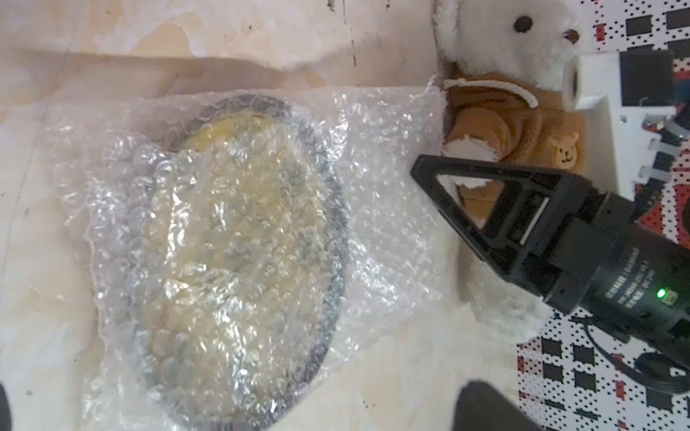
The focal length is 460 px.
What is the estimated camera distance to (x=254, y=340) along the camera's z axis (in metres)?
0.248

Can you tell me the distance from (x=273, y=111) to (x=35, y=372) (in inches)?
6.30

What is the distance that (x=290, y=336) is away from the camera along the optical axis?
27.2 centimetres

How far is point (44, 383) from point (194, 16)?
0.530 feet

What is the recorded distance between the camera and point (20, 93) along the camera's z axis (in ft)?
0.456

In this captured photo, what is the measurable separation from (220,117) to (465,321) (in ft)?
1.175

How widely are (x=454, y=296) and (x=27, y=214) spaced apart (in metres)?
0.396

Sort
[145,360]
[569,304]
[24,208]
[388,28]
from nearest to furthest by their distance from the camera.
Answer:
[24,208], [145,360], [569,304], [388,28]

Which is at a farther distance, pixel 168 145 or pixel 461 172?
pixel 461 172

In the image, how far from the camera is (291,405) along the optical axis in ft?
0.898

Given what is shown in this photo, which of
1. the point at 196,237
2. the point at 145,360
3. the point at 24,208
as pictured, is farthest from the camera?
the point at 196,237

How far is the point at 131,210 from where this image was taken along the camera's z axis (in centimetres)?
18.1

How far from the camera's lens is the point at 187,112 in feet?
0.665

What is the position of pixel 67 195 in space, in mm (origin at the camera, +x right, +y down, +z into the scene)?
(-105, -6, 157)

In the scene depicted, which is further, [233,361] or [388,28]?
[388,28]

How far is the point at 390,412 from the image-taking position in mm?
377

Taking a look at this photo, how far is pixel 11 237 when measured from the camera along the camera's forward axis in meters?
0.140

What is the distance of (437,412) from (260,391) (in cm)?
23.7

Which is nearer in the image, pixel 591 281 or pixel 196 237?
pixel 196 237

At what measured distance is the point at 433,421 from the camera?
44.1 cm

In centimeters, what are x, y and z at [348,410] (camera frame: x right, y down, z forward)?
(-0.2, 11.8, 33.0)

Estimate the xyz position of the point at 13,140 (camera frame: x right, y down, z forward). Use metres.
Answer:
(-0.116, -0.023, 0.138)

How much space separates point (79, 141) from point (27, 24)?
0.148 feet
